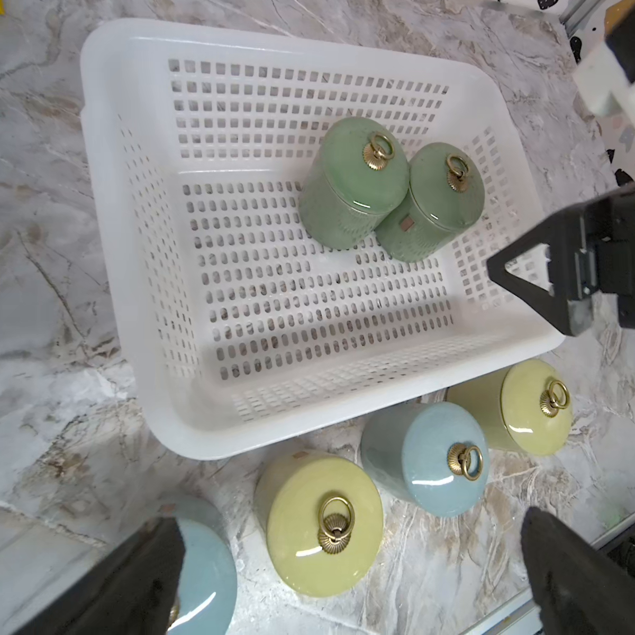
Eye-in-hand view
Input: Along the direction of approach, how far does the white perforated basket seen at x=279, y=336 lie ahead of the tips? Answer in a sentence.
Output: The axial distance from the jaws to the white perforated basket seen at x=279, y=336 is 22.3 cm.
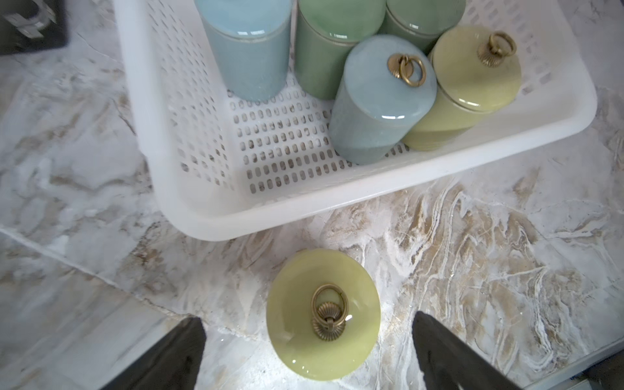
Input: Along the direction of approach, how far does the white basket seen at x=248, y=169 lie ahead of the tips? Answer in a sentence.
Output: The axial distance from the jaws to the white basket seen at x=248, y=169 is 16.1 cm.
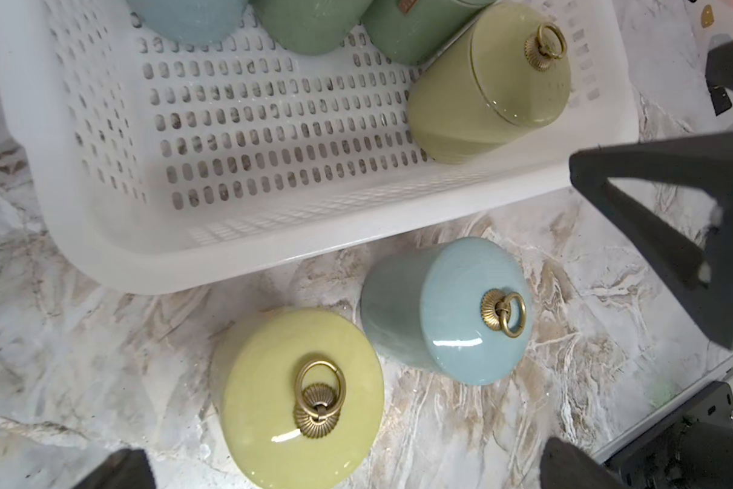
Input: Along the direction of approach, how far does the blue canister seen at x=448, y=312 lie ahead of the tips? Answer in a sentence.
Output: The axial distance from the jaws to the blue canister seen at x=448, y=312 is 11.5 cm.
